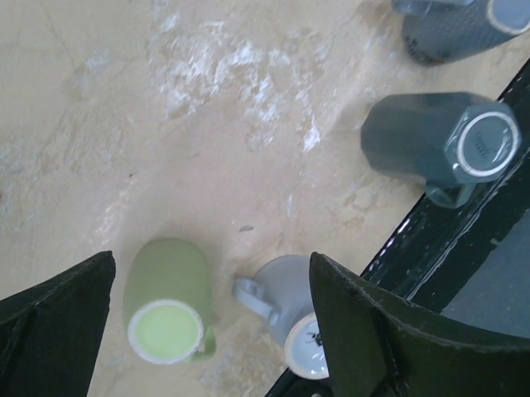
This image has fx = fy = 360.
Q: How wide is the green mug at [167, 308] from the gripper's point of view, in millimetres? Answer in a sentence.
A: The real width of the green mug at [167, 308] is roughly 72 mm.
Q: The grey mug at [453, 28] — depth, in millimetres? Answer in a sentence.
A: The distance between the lens and the grey mug at [453, 28] is 286 mm.
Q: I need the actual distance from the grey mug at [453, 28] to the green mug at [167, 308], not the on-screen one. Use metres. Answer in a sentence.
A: The direct distance between the grey mug at [453, 28] and the green mug at [167, 308] works out to 0.318 m.
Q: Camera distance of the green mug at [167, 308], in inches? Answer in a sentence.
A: The distance from the camera to the green mug at [167, 308] is 10.4 in.
